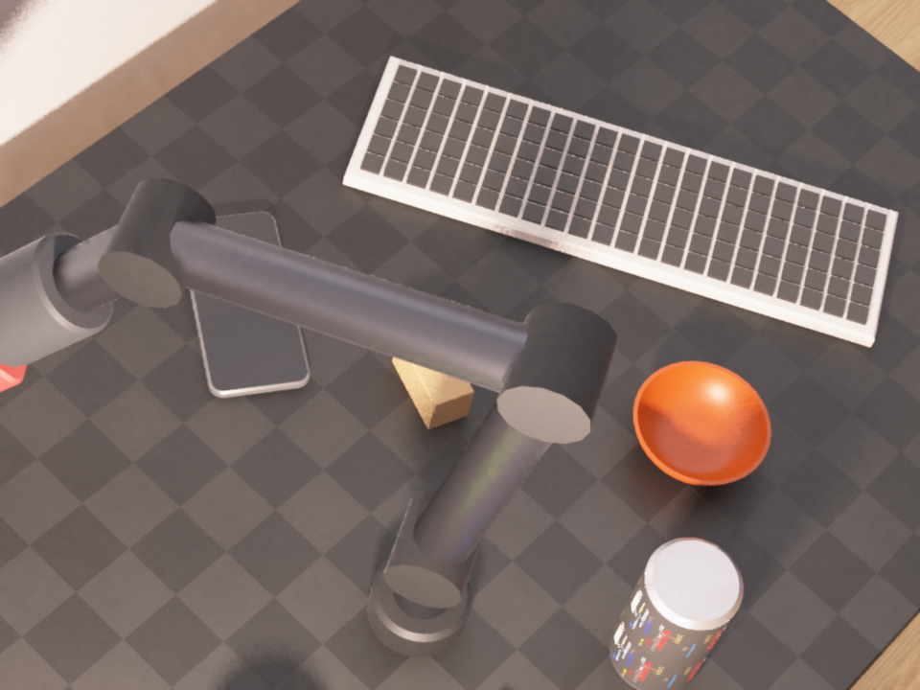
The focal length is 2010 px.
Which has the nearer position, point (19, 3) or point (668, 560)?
point (668, 560)

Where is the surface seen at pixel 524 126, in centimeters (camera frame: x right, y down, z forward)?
(5.2, -17.6, 162.6)

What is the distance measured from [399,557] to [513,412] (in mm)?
232

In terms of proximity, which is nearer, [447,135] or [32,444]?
[32,444]

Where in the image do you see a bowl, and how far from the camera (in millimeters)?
(701, 424), 1516 millimeters

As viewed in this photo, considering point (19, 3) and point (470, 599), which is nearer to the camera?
point (470, 599)

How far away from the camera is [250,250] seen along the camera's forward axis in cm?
116.5

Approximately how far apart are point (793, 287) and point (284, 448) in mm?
424

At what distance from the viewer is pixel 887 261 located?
63.37 inches

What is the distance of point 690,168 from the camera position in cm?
162.5

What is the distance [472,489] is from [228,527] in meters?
0.283

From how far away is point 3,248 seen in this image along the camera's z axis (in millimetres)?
1512

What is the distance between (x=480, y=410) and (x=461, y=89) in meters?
0.292

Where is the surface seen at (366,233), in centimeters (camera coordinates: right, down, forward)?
(-7.3, -8.7, 156.7)

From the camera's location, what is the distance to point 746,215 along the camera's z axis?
5.289ft

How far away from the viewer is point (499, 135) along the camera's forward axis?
5.296ft

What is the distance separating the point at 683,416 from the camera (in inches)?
59.73

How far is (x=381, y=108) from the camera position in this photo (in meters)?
1.615
